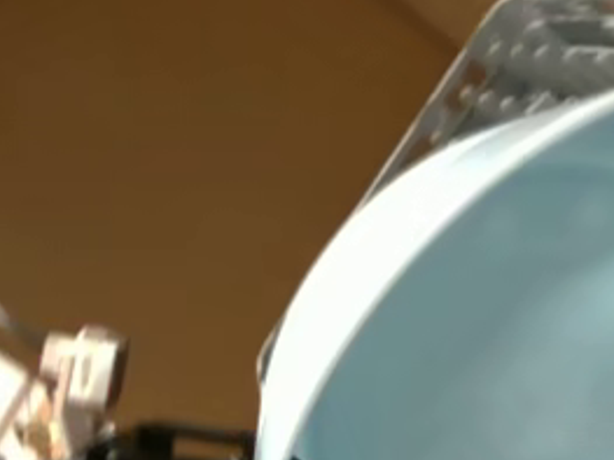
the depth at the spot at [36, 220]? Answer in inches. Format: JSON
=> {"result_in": 36.6}
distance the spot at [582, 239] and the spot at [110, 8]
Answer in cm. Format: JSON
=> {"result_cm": 88.6}
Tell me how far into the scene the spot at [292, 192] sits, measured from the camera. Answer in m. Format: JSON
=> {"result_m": 1.005}
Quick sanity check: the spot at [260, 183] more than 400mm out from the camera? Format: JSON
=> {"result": true}
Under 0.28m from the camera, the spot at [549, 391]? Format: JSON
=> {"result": true}
